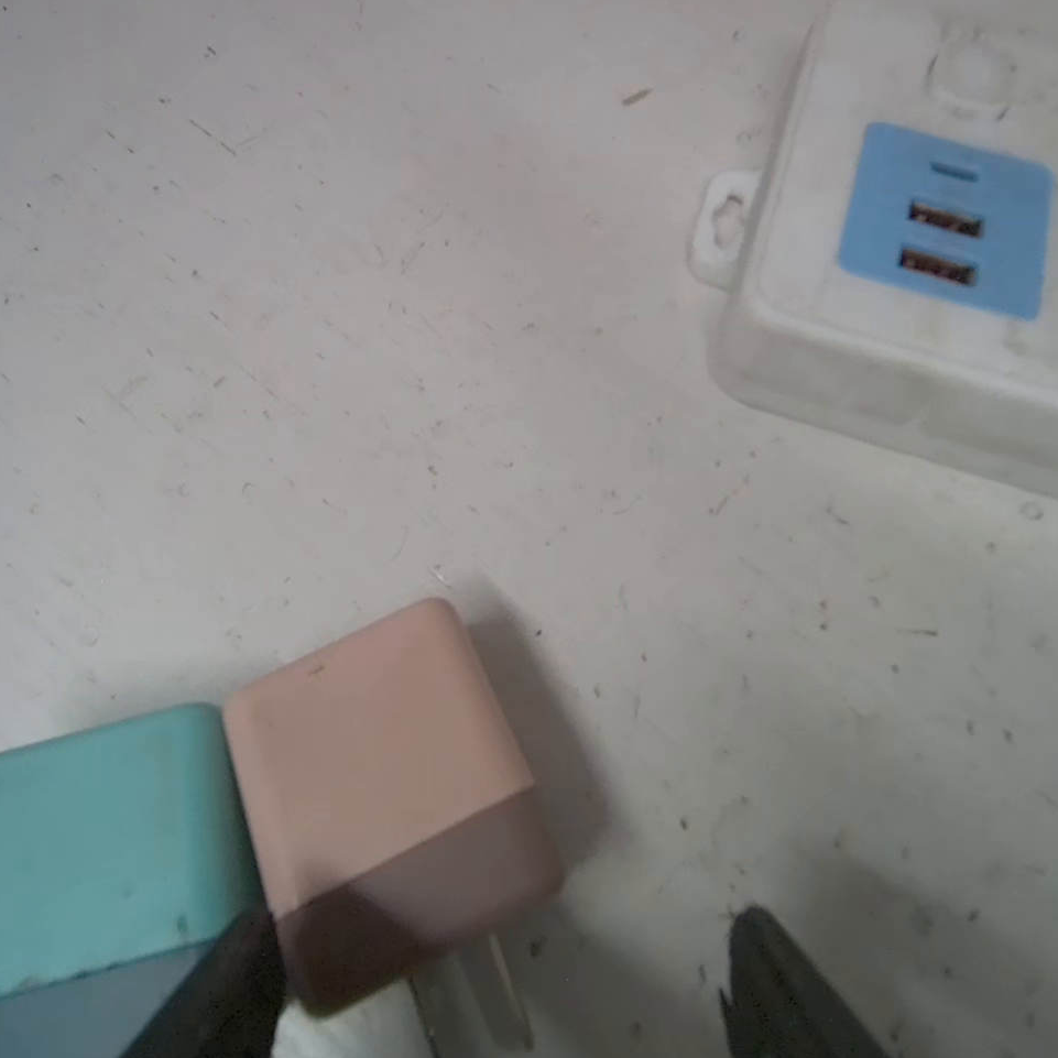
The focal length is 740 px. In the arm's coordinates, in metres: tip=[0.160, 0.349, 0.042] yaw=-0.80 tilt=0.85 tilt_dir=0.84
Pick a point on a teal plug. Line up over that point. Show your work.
Teal plug: pixel (89, 877)
Going straight down, the gripper lands at: (500, 935)
Gap right in the picture ≈ -0.057 m
Gap up in the picture ≈ 0.008 m
Picture right, in the arm's axes = (cos(yaw), sin(yaw)) = (cos(-0.80), sin(-0.80)) = (0.697, -0.717)
Picture up, in the arm's axes = (-sin(yaw), cos(yaw)) = (0.717, 0.697)
Move = gap right * picture right + gap up * picture up = -0.057 * (0.697, -0.717) + 0.008 * (0.717, 0.697) = (-0.034, 0.046) m
Target = tip + move = (0.160, 0.349) + (-0.034, 0.046) = (0.126, 0.395) m
Length of the move = sqrt((-0.034)^2 + 0.046^2) = 0.057 m
Lined up before moving (within 0.02 m)? 0.057 >= 0.02, so no
